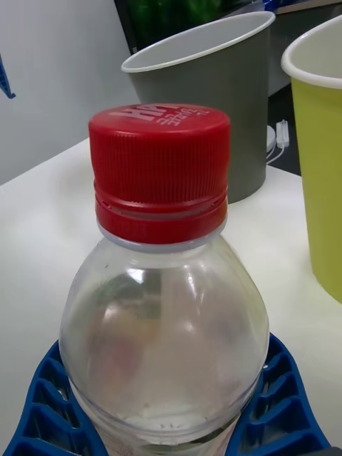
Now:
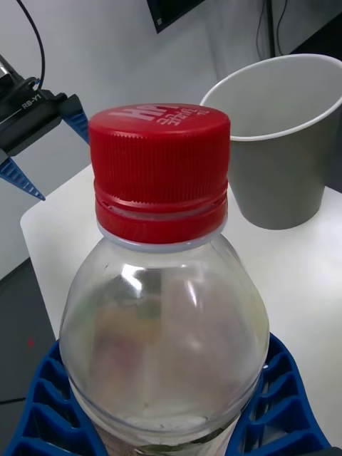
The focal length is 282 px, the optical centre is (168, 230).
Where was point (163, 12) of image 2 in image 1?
[138, 41]
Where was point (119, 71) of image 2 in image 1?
[97, 97]
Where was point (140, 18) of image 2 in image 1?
[120, 51]
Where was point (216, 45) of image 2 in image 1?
hidden
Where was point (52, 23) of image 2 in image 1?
[33, 44]
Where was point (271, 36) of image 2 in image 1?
hidden
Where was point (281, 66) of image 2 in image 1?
[215, 32]
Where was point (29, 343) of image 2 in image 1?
out of view
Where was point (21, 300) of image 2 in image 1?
out of view
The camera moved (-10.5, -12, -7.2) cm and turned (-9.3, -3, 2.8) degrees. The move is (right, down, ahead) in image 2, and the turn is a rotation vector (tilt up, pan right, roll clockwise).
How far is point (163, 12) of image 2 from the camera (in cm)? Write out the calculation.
Same point in image 1: (138, 41)
Lens distortion: too large to triangulate
Estimated depth ≈ 126.2 cm
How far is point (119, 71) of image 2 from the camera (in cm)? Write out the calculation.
Same point in image 1: (97, 97)
Lens distortion: small
Without the rotation = (97, 97) rotated by (9.3, 3, -2.8) degrees = (98, 42)
Disparity in y = 42 - 71 = -29 px
Pixels from centre = 42 - 230 = -188 px
Depth = (focal length × move down - pixels from centre × move ahead) / disparity = (282 × (-12) - (-188) × (-7.2)) / (-29) = (-3384 - 1353.6) / (-29) = -4737.6 / (-29) = 163.4 cm
